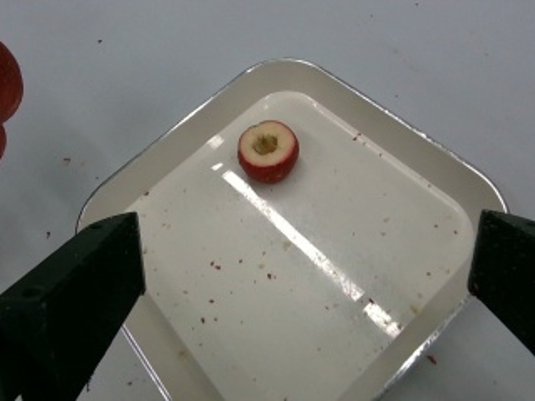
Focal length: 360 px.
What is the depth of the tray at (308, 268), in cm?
15.2
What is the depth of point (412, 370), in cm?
14.0
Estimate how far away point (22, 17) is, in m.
0.29
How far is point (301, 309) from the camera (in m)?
0.15
